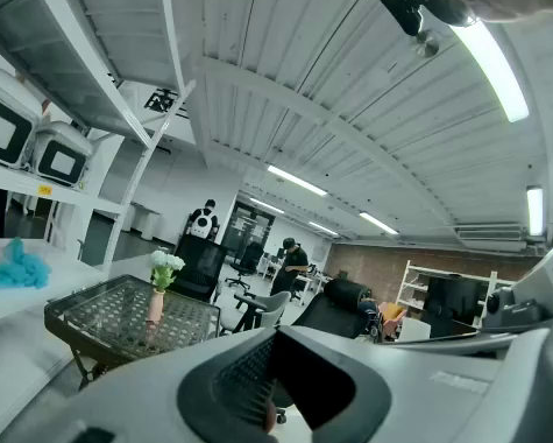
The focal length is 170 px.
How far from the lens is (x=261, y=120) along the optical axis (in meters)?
2.51

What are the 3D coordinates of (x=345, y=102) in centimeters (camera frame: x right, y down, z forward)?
(75.7, -133.9, 174.3)

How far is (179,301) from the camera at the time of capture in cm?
83.1

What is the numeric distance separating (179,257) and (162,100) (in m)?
4.14

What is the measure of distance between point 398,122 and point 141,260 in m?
3.91

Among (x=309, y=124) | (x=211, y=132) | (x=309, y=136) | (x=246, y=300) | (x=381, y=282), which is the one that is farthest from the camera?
(x=381, y=282)

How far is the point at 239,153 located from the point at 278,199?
1.87 m

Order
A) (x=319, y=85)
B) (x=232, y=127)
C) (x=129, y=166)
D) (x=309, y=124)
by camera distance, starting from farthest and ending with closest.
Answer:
1. (x=129, y=166)
2. (x=232, y=127)
3. (x=309, y=124)
4. (x=319, y=85)

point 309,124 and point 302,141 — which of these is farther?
point 302,141

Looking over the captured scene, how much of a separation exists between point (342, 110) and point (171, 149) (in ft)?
13.18

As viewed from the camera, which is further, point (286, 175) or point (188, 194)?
point (188, 194)

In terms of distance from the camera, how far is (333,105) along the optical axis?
1.85 m

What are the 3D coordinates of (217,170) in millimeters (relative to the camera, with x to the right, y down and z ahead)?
(-1515, -1333, 4390)

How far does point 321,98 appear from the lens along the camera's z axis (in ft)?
5.97

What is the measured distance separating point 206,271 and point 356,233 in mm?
5169

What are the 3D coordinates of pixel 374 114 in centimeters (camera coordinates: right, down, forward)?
(109.3, -122.4, 173.8)

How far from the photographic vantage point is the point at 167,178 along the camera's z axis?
3870 mm

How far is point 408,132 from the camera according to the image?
171.3cm

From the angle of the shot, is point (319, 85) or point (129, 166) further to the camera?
point (129, 166)

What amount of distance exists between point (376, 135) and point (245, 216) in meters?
3.66

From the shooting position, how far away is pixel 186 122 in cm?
337.3

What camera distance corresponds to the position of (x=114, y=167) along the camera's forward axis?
334.3 cm

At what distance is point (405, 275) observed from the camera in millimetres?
3515
